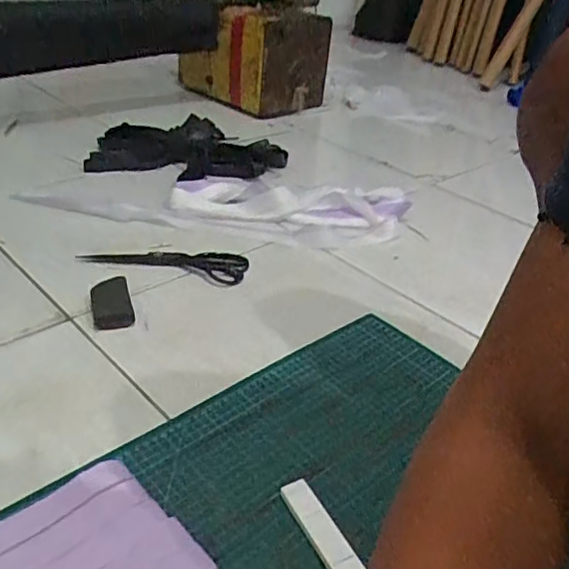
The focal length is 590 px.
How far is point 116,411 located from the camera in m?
0.619

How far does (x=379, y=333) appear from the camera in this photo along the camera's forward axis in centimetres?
76.1

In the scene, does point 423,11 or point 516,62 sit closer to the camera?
point 516,62

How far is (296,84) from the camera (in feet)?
5.174

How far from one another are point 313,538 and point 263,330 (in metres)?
0.299

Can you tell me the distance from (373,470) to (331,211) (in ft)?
1.864

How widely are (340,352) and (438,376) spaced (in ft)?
0.395

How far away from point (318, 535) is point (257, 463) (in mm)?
99

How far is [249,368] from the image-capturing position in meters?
0.688

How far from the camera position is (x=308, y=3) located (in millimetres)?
1648

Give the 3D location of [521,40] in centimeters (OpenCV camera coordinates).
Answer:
(82.3, -84.7, 203.4)

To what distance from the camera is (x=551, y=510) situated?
0.289m

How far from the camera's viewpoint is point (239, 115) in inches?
56.55

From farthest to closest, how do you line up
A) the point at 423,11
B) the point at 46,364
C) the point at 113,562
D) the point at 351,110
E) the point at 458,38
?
the point at 423,11 > the point at 458,38 > the point at 351,110 > the point at 46,364 > the point at 113,562

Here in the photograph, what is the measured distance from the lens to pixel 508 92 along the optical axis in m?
1.899

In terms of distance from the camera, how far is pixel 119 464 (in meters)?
0.541

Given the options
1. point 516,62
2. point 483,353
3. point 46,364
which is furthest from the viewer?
point 516,62

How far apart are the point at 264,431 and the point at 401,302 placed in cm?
30.8

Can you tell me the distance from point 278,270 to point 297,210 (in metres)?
0.198

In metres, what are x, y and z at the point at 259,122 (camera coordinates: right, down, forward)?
(-0.060, -0.383, 1.391)

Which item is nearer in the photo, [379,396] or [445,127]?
[379,396]

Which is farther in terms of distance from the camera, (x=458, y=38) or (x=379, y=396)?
(x=458, y=38)

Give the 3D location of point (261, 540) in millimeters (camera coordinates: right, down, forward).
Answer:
(-20, 223, 507)
